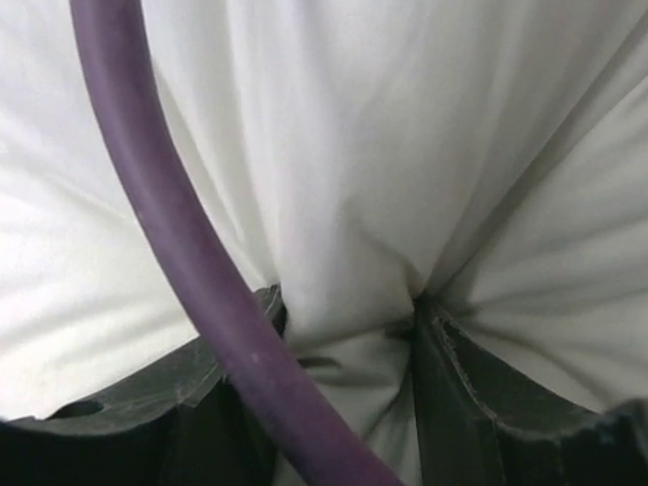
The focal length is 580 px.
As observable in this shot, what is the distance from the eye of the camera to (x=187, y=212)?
7.7 centimetres

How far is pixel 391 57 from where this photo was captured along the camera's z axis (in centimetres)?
11.6

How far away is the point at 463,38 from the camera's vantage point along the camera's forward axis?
0.114 meters

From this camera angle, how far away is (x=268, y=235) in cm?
13.4

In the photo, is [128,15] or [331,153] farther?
[331,153]

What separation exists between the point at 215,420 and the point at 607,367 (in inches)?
3.55

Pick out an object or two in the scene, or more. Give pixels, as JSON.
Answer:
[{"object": "purple cable", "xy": [156, 204]}]

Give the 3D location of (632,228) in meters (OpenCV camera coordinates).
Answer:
(0.068, -0.003, 0.119)

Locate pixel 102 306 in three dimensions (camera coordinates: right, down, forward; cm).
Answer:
(-5.9, 1.7, 15.7)

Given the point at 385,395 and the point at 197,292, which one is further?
the point at 385,395

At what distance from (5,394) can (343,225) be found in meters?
0.111

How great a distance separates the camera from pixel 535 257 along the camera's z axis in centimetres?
12.6

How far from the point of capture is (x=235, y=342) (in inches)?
2.97

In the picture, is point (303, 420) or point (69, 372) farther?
point (69, 372)

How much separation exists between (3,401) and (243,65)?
116 millimetres

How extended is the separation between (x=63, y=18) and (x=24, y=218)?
5.7 cm

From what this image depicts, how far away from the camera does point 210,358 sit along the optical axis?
0.095 m

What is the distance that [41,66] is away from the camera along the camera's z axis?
0.153 metres
